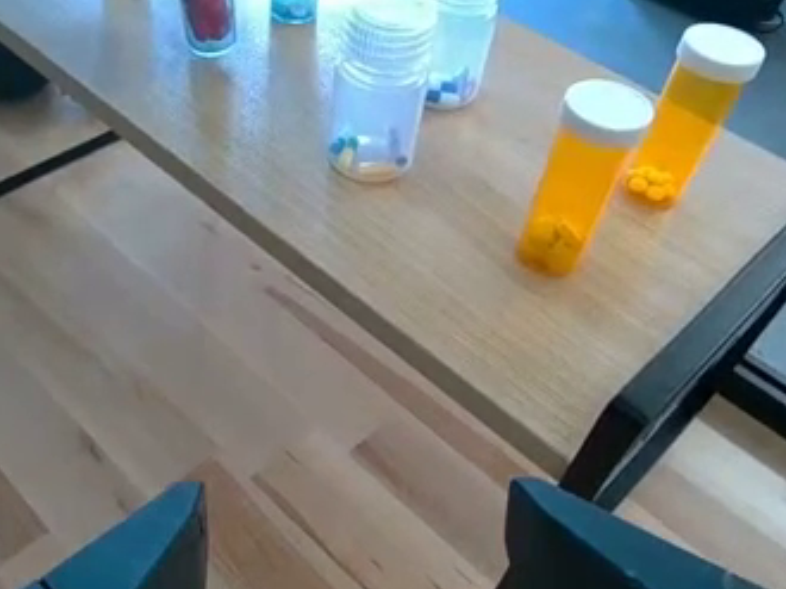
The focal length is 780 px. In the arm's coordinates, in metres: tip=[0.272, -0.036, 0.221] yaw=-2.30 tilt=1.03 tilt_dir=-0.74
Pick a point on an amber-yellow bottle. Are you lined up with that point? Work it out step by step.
Amber-yellow bottle: pixel (722, 56)
Going straight down, the gripper lands: below the image
Error right in the image ≈ 0.130 m
Error up in the image ≈ 0.186 m
Image right, in the arm's axes = (cos(yaw), sin(yaw)) = (cos(-2.30), sin(-2.30)) = (-0.666, -0.746)
Image up, in the arm's axes = (-sin(yaw), cos(yaw)) = (0.746, -0.666)
Move = error right × image right + error up × image up = 0.130 × (-0.666, -0.746) + 0.186 × (0.746, -0.666) = (0.052, -0.221) m
New position = tip + move = (0.272, -0.036) + (0.052, -0.221) = (0.324, -0.257) m
Distance to move = √(0.052² + (-0.221)²) = 0.227 m
Lined up (within 0.02 m)? 0.227 ≥ 0.02, so no
